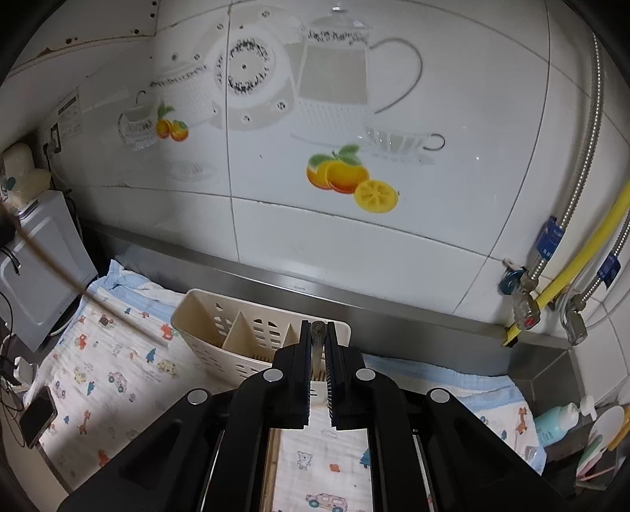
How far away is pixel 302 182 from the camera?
0.25 metres

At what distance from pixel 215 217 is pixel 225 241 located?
0.04 meters

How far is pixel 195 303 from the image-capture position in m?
0.27

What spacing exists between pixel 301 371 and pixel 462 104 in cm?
24.2

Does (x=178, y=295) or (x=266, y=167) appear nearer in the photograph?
(x=266, y=167)

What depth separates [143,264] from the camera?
0.41 meters

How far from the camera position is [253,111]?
0.21 meters

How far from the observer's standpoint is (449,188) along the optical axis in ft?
0.69

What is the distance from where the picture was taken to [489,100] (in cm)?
13.7

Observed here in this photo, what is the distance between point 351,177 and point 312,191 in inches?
1.84

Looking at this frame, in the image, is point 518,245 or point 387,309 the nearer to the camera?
point 518,245

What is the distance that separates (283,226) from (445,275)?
215mm

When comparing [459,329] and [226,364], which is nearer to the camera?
[226,364]

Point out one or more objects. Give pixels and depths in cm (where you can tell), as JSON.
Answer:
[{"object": "white appliance", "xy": [35, 268]}, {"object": "blue bottle", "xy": [555, 422]}, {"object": "phone", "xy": [37, 418]}, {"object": "printed cloth", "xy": [110, 378]}, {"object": "yellow hose", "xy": [567, 272]}, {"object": "cream slotted utensil holder", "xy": [220, 323], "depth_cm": 30.7}]

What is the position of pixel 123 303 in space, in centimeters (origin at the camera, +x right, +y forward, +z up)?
(-41.1, 39.8, -7.6)

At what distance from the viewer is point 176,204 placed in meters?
0.32

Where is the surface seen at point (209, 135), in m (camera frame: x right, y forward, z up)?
(-0.126, 0.239, 0.159)

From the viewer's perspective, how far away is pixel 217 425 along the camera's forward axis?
0.06 metres
